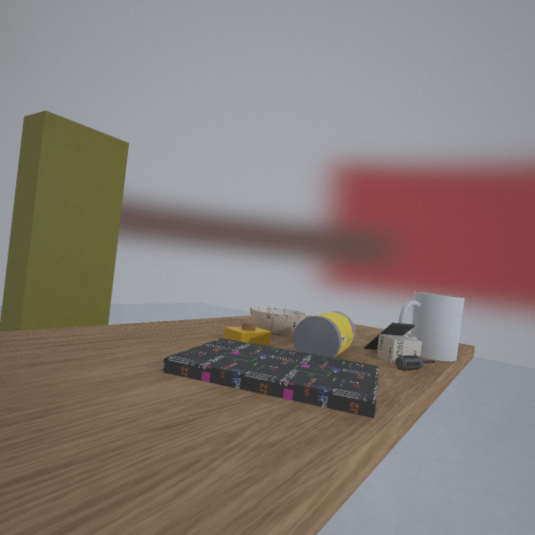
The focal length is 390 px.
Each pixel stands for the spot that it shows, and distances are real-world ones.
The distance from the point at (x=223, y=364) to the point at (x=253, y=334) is 210 millimetres.
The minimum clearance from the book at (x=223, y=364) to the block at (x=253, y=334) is 47 millimetres.
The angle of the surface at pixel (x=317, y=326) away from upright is 0 deg.
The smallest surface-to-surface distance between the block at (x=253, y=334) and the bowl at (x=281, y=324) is 43 millimetres.
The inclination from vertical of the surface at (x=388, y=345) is 0 deg.
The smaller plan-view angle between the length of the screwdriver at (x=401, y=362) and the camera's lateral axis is 30 deg.
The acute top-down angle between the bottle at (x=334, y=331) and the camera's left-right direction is 67 deg.
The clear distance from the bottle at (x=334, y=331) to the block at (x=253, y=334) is 68 millimetres.
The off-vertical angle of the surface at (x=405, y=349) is 0 deg.
